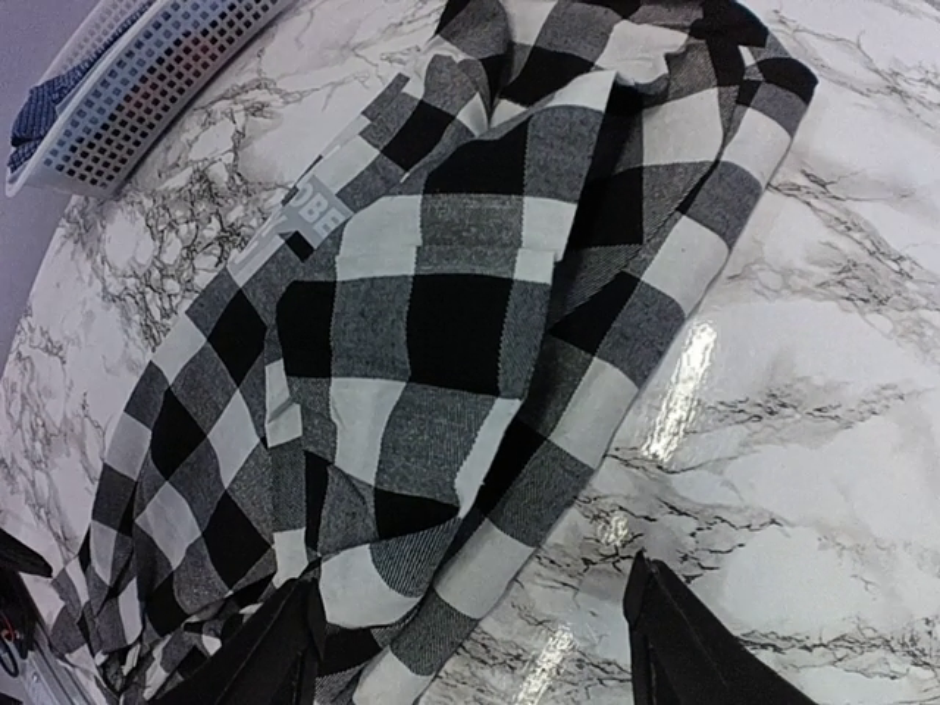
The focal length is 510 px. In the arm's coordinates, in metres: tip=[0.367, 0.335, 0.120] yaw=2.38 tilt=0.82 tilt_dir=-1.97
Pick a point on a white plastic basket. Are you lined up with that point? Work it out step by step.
White plastic basket: at (184, 40)
Where the gripper would land if lowered vertically: (557, 550)
Error right in the image ≈ -0.253 m
Error up in the image ≈ 0.364 m
Image right, in the arm's axes = (cos(yaw), sin(yaw)) = (cos(2.38), sin(2.38)) = (-0.724, 0.690)
Image up, in the arm's axes = (-sin(yaw), cos(yaw)) = (-0.690, -0.724)
Move = error right · image right + error up · image up = -0.253 · (-0.724, 0.690) + 0.364 · (-0.690, -0.724) = (-0.068, -0.438) m
Target = tip + move = (0.367, 0.335) + (-0.068, -0.438) = (0.299, -0.103) m
Distance to move = √((-0.068)² + (-0.438)²) = 0.443 m
Lined up (within 0.02 m)? 0.443 ≥ 0.02, so no
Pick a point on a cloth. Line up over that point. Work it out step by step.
Cloth: at (384, 403)
Where the gripper would land if lowered vertically: (557, 550)
Error right in the image ≈ -0.053 m
Error up in the image ≈ 0.057 m
Image right, in the arm's axes = (cos(yaw), sin(yaw)) = (cos(2.38), sin(2.38)) = (-0.724, 0.690)
Image up, in the arm's axes = (-sin(yaw), cos(yaw)) = (-0.690, -0.724)
Move = error right · image right + error up · image up = -0.053 · (-0.724, 0.690) + 0.057 · (-0.690, -0.724) = (-0.001, -0.078) m
Target = tip + move = (0.367, 0.335) + (-0.001, -0.078) = (0.366, 0.257) m
Distance to move = √((-0.001)² + (-0.078)²) = 0.078 m
Already lined up (within 0.02 m)? 0.078 ≥ 0.02, so no
